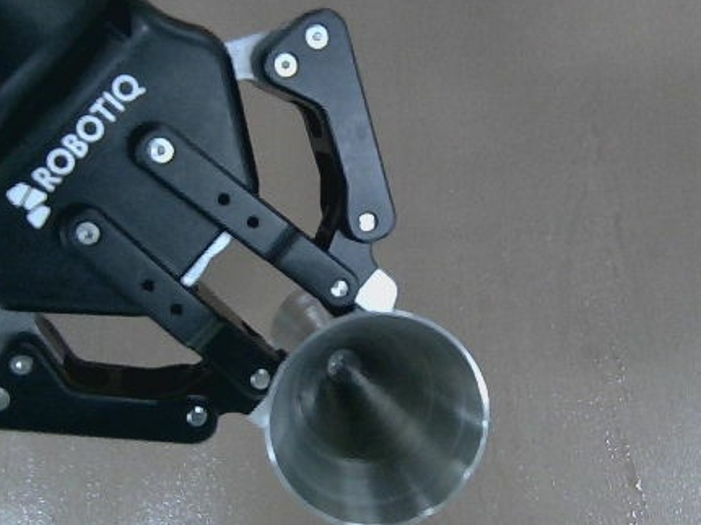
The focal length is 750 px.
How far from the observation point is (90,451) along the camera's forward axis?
36.8cm

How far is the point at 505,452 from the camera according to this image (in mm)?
356

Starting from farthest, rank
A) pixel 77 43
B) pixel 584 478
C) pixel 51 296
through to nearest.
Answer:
1. pixel 584 478
2. pixel 51 296
3. pixel 77 43

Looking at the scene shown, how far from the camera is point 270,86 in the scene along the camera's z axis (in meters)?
0.187

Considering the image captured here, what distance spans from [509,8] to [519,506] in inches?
9.49

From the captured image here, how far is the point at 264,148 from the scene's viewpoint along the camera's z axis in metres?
0.374

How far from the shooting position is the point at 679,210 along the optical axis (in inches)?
14.14

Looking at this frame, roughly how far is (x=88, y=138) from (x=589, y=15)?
277mm

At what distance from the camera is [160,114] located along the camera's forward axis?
0.583 feet

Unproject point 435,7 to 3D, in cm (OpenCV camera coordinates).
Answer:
(4.1, -12.4, 37.3)

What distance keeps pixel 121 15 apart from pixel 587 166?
254 mm

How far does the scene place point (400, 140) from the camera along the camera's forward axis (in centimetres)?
37.0

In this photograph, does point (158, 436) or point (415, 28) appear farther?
point (415, 28)

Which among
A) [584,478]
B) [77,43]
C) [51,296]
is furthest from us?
[584,478]

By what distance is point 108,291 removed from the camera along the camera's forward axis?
7.18 inches

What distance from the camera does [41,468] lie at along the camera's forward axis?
369 mm

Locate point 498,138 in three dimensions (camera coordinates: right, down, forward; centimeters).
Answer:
(7.2, -6.0, 36.7)

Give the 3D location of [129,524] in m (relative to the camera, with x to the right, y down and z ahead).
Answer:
(-0.108, 0.128, 0.365)

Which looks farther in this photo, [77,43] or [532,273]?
[532,273]

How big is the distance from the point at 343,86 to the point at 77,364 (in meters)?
0.099

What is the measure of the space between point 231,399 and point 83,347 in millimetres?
202

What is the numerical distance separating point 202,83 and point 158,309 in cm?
5.5

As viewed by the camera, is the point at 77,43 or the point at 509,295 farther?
the point at 509,295
